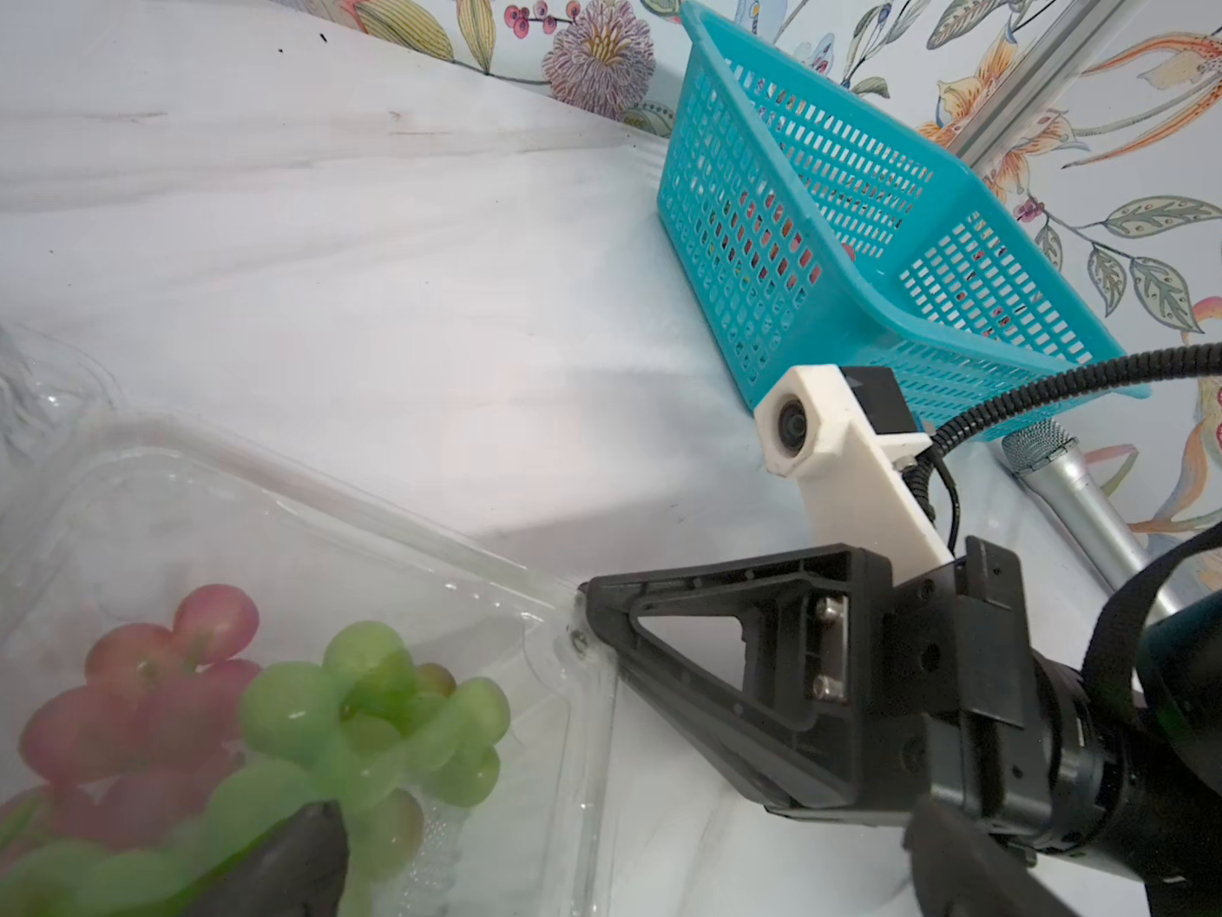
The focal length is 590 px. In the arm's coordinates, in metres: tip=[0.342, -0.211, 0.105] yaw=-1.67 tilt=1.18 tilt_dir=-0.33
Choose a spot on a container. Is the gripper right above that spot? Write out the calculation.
Container: pixel (26, 471)
Going straight down, the gripper lands at: (470, 898)
Gap right in the image: about -0.141 m
Gap up in the image: about 0.090 m
Image right, in the arm's axes = (cos(yaw), sin(yaw)) = (cos(-1.67), sin(-1.67)) = (-0.099, -0.995)
Image up, in the arm's axes = (-sin(yaw), cos(yaw)) = (0.995, -0.099)
Move = gap right * image right + gap up * image up = -0.141 * (-0.099, -0.995) + 0.090 * (0.995, -0.099) = (0.104, 0.131) m
Goal = tip + move = (0.342, -0.211) + (0.104, 0.131) = (0.446, -0.080) m
Distance to move = sqrt(0.104^2 + 0.131^2) = 0.167 m
Lined up (within 0.02 m)? 0.167 >= 0.02, so no
